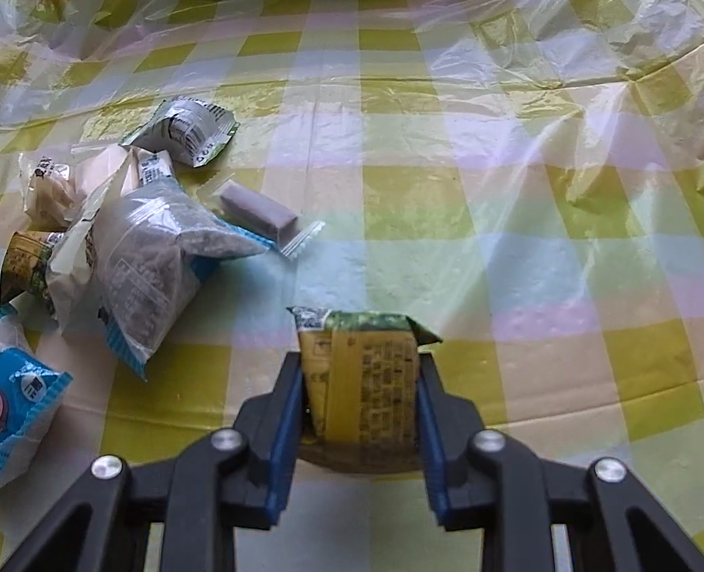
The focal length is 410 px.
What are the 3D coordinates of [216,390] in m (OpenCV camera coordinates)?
(-0.055, 0.043, 0.155)

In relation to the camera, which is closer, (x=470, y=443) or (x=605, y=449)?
(x=470, y=443)

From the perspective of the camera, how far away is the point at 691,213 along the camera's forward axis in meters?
0.198

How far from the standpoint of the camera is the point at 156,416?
148mm

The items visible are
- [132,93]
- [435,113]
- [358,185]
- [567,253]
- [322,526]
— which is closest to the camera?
[322,526]

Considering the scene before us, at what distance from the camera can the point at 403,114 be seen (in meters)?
0.253

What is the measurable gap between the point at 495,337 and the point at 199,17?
1.512 feet

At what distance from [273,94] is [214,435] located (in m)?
0.258

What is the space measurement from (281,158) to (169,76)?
0.184m

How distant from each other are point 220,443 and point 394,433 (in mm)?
47

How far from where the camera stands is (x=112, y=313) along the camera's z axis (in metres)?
0.144

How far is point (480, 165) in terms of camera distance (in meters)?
0.224

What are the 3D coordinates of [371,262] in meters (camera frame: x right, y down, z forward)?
(0.009, -0.011, 0.187)

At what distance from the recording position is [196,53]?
32.9 cm

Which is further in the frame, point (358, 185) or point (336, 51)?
point (336, 51)

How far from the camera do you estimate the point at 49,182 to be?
0.181 meters

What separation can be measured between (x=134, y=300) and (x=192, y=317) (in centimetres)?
3.9

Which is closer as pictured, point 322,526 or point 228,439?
point 228,439

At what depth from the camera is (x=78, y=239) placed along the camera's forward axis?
0.409 ft

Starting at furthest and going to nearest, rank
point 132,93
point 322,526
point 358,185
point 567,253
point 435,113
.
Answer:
1. point 132,93
2. point 435,113
3. point 358,185
4. point 567,253
5. point 322,526

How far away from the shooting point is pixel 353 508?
0.426 feet

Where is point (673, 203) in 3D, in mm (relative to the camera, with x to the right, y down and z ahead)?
(213, -51, 202)

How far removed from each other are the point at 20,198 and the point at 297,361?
270 mm
